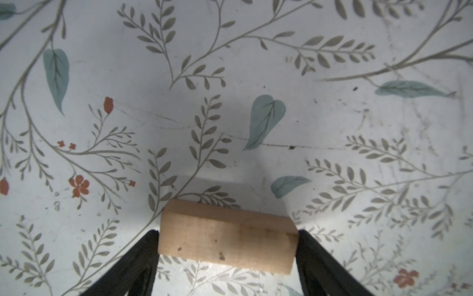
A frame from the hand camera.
(1) What's the distance from my viewpoint to the wooden block in centimeters? Tell me briefly.
Solution: From the viewpoint of this photo, the wooden block is 9.0 cm away.
